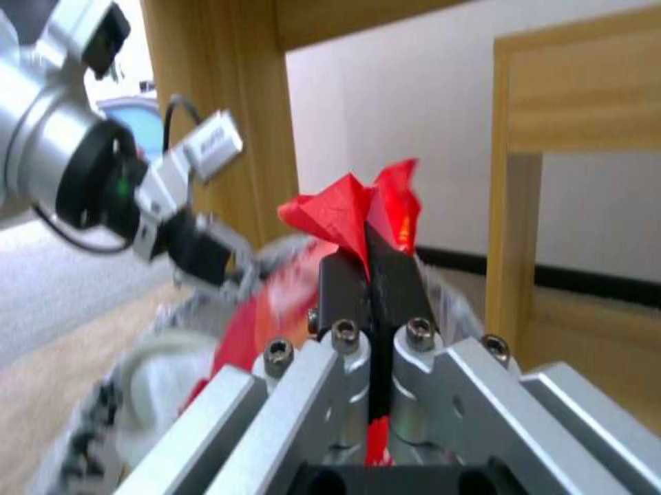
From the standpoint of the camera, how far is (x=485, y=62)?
2.774 ft

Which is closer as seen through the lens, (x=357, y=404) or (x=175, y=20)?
(x=357, y=404)

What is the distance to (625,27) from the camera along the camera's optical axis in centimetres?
26.7

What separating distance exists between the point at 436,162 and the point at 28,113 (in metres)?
0.918

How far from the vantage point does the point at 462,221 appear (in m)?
0.973

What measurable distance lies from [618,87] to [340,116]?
35.49 inches

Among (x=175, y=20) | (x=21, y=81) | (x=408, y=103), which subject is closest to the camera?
(x=21, y=81)

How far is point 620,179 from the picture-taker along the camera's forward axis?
756 millimetres

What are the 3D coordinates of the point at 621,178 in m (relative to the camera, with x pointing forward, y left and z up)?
(0.755, -0.656, 0.116)

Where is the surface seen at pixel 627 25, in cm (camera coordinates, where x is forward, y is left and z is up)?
(26.6, -23.5, 13.2)

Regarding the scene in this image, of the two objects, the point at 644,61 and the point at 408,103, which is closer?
the point at 644,61

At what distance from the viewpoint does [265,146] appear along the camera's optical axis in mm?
936

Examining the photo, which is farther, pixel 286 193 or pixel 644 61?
pixel 286 193

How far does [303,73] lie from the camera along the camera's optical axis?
1161 mm

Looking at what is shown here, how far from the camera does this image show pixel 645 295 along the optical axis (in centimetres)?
78.1

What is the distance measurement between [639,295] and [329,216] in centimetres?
97.9

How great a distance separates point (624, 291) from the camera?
80.0 centimetres

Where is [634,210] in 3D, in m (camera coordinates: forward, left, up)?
(0.758, -0.687, 0.063)

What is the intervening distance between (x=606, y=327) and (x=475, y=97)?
50.0 cm

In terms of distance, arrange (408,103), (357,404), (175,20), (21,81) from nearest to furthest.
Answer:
(357,404)
(21,81)
(175,20)
(408,103)

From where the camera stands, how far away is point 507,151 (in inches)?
13.48

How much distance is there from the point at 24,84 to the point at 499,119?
38.3 centimetres

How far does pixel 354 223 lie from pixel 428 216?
94.8 cm
